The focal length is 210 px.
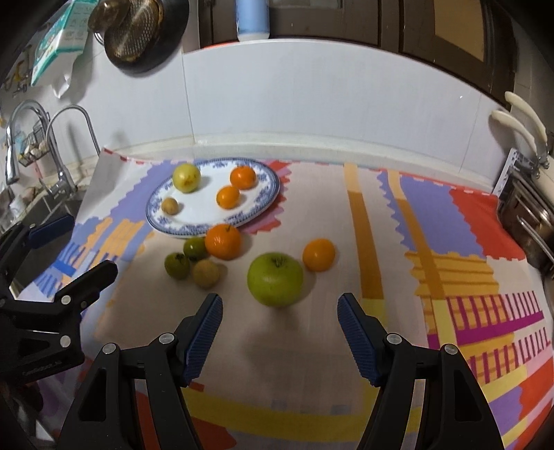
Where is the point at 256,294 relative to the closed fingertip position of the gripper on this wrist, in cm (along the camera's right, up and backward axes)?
(-2.1, -1.1, -4.6)

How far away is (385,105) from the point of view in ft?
0.95

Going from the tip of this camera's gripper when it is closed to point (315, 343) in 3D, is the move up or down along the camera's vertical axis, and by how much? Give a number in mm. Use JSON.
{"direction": "down", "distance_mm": 55}

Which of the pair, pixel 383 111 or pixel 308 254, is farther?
pixel 383 111

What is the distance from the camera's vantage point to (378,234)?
10.27 inches

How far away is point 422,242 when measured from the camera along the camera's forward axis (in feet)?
0.82

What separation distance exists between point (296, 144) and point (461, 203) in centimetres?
35.7

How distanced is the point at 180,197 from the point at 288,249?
207 mm

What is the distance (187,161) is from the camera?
410mm

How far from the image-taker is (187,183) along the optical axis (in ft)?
1.01

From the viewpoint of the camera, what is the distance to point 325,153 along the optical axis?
14.45 inches

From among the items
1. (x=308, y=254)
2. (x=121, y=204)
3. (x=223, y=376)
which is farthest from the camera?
(x=121, y=204)

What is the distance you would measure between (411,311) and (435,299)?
1.56 inches

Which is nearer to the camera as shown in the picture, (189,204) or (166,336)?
(166,336)

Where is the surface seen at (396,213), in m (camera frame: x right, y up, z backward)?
(0.178, 0.038, -0.292)

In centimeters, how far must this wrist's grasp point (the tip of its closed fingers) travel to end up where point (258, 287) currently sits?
4.7

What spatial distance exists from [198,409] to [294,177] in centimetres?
35.1

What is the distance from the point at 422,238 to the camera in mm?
254

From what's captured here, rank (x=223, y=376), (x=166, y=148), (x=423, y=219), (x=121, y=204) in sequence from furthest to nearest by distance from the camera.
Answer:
(x=166, y=148)
(x=121, y=204)
(x=423, y=219)
(x=223, y=376)

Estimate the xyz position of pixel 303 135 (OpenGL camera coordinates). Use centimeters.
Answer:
(4.3, 19.2, -36.5)

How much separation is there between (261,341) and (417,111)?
431 millimetres

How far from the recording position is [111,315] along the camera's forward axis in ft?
0.57

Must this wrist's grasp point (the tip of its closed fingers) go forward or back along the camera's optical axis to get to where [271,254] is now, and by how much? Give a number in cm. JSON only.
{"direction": "forward", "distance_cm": 5.7}

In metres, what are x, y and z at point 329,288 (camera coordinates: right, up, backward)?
(0.049, -0.051, -0.207)

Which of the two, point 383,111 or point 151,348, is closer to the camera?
point 151,348

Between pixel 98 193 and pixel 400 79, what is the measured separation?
0.65 metres

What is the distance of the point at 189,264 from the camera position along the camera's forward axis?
212 mm
